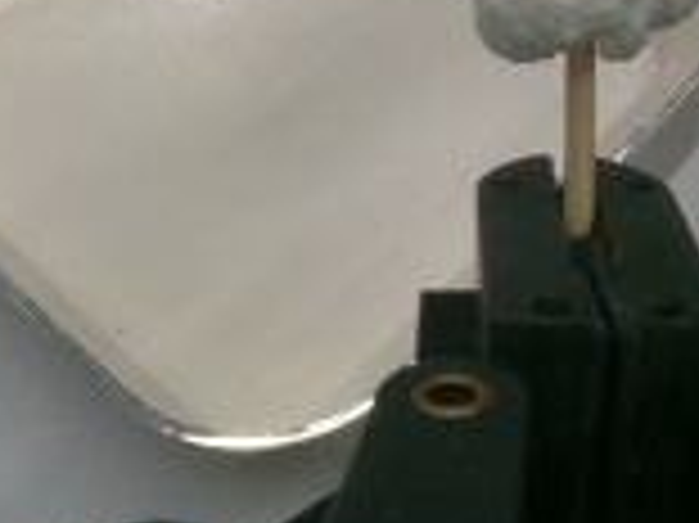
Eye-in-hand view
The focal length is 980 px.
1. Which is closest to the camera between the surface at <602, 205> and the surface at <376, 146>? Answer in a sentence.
The surface at <602, 205> is closer.
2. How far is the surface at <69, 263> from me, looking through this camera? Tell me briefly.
Roughly 19 centimeters from the viewpoint.
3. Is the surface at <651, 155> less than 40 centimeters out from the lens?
yes
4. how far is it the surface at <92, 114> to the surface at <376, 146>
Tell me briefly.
Roughly 6 centimeters in a straight line.
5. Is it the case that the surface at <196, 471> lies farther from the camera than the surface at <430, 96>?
no
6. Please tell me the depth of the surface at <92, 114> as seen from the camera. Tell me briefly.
Close to 21 centimeters.
